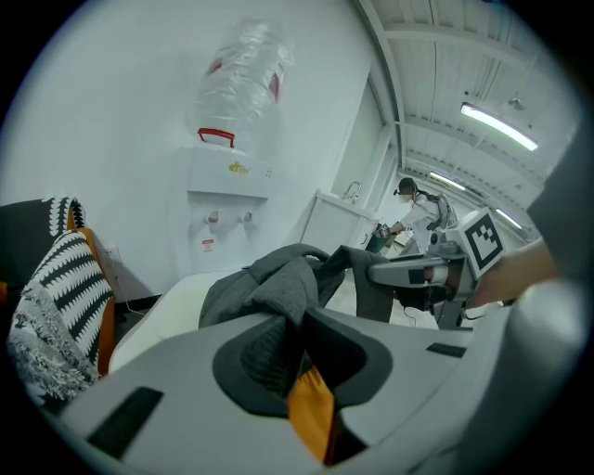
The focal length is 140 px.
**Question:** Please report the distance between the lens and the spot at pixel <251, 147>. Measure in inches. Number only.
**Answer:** 24.0

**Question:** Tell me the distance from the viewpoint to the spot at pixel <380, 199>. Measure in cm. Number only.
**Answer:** 355.1

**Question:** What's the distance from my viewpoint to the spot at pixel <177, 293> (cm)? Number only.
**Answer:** 26.2

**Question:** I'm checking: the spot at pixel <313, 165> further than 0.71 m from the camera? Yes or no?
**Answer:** Yes.

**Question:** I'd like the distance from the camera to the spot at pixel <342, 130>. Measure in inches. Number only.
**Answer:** 40.2

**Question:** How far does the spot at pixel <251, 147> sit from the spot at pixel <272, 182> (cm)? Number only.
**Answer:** 35.3

